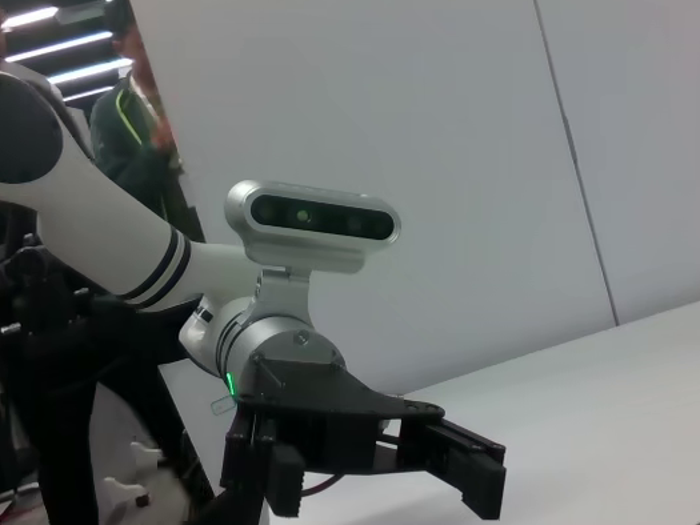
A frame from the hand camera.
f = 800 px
Q: Quick one: point (636, 441) nearer the lens than point (407, 295)?
A: yes
Q: Quick one: point (415, 228) nearer the lens than point (644, 476)?
A: no
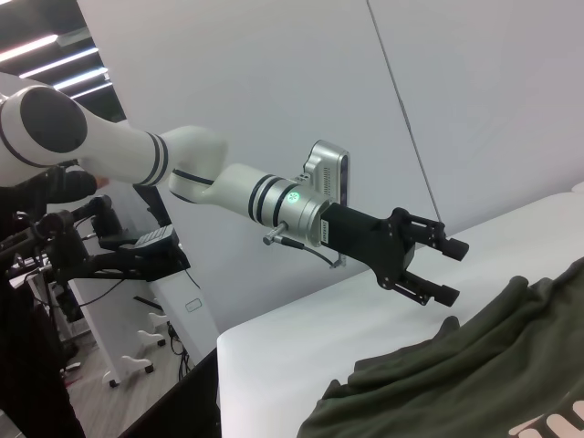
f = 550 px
Q: Quick one: point (91, 396) nearer the lens than the plain pale wall @ (475, 100)?
A: no
Q: Quick one: point (300, 391) nearer the lens than point (132, 408)?
A: yes
